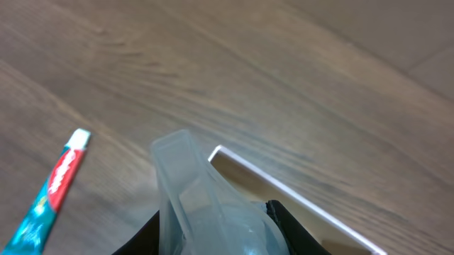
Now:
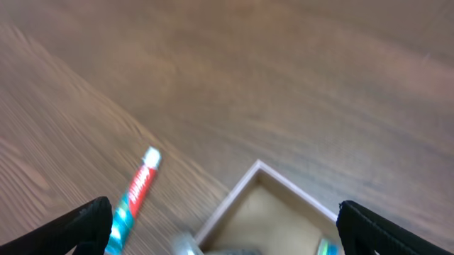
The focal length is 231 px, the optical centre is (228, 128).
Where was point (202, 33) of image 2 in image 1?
out of view
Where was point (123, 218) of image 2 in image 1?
[41, 214]
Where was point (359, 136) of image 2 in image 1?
[296, 114]
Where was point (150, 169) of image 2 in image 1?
[76, 151]
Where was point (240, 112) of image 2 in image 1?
[182, 87]
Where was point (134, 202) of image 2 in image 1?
[56, 192]
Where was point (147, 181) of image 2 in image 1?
[72, 167]
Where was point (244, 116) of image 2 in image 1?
[187, 91]
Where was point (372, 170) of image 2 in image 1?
[307, 144]
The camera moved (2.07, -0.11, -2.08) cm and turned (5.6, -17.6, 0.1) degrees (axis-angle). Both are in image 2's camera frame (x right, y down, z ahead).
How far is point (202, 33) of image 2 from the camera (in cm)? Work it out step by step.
In image 1: out of view, so can't triangulate
Estimated depth ≈ 46.1 cm
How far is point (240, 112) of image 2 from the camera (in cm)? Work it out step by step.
In image 1: (182, 87)
Lens distortion: small
Without the rotation = (182, 87) rotated by (-5.6, 17.6, -0.1) degrees = (254, 111)
Disparity in x = 254 − 240 = 14 px
Pixels from centre = 254 − 228 = 26 px
Depth = (focal length × move right − pixels from centre × move ahead) ÷ disparity = (231 × 2.07 − 26 × (-2.08)) ÷ 14 = (478.17 − (-54.08)) ÷ 14 = 532.25 ÷ 14 = 38.0 cm
